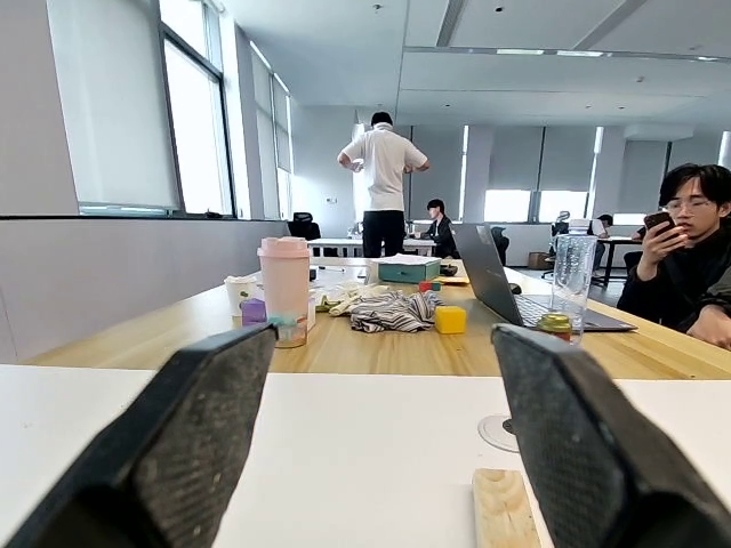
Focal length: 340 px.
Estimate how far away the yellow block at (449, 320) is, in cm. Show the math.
Real size ≈ 5.5 cm
Opposite edges: (435, 320), (466, 320)
Size in pixels = 466 − 435 = 31 px
Distance from the camera = focal length × real size ÷ size in pixels = 340 × 5.5 ÷ 31 = 60.3 cm
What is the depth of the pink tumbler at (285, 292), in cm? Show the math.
Real size ≈ 6.8 cm
Opposite edges: (264, 292), (307, 292)
Size in pixels = 307 − 264 = 43 px
Distance from the camera = focal length × real size ÷ size in pixels = 340 × 6.8 ÷ 43 = 53.8 cm
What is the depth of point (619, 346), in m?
0.580
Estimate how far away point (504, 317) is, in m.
0.727
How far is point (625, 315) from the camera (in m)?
0.773
